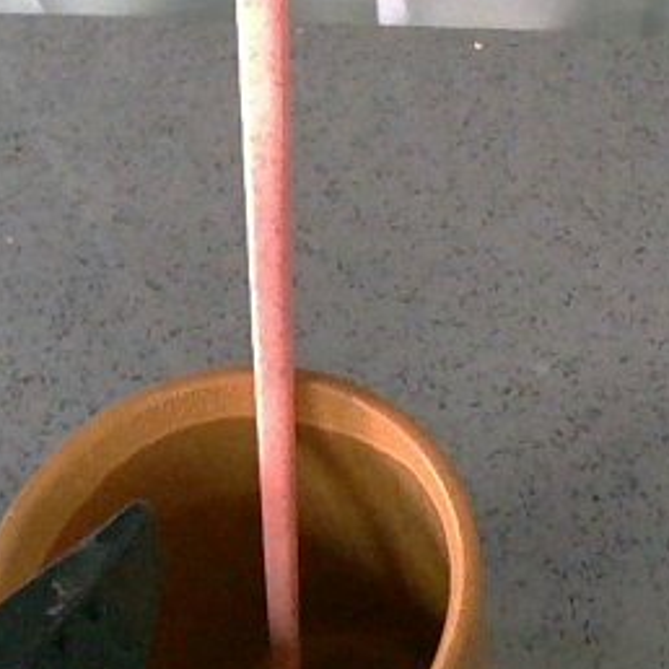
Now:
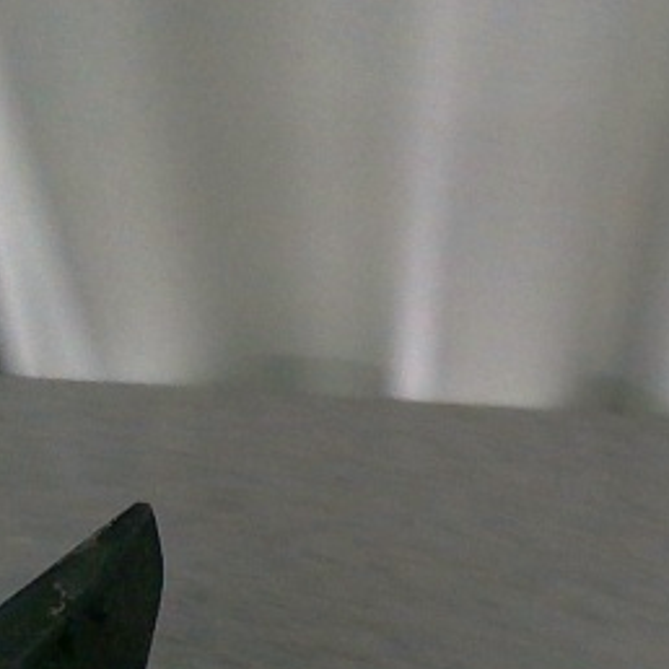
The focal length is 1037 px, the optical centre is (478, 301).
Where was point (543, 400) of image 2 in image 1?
[542, 22]
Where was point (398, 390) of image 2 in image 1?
[369, 15]
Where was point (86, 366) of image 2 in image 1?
[24, 1]
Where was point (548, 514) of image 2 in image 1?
[531, 137]
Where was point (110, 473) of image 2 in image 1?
[46, 101]
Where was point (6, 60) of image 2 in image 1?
out of view
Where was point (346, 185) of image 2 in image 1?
out of view
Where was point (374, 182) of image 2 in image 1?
out of view
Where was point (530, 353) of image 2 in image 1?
out of view
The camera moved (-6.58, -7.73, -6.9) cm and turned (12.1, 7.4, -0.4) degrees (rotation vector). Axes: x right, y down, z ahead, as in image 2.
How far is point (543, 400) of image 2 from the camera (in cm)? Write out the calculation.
Same point in image 1: (542, 22)
Lens distortion: small
Corrected for the turn = (542, 22) rotated by (-12.1, -7.4, 0.4) degrees = (409, 248)
Shift in y = 248 − 400 = -152 px
Pixels from centre = 248 − 301 = -53 px
Depth = (focal length × move down − pixels from centre × move ahead) / shift = (1037 × (-7.73) − (-53) × (-6.9)) / (-152) = (-8016.01 − 365.7) / (-152) = -8381.71 / (-152) = 55.1 cm
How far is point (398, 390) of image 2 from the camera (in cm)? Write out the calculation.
Same point in image 1: (369, 15)
Lens distortion: small
Corrected for the turn = (369, 15) rotated by (-12.1, -7.4, 0.4) degrees = (238, 236)
Shift in x = 238 − 398 = -160 px
Pixels from centre = 238 − 478 = -240 px
Depth = (focal length × move right − pixels from centre × move ahead) / shift = (1037 × (-6.58) − (-240) × (-6.9)) / (-160) = (-6823.46 − 1656) / (-160) = -8479.46 / (-160) = 53.0 cm
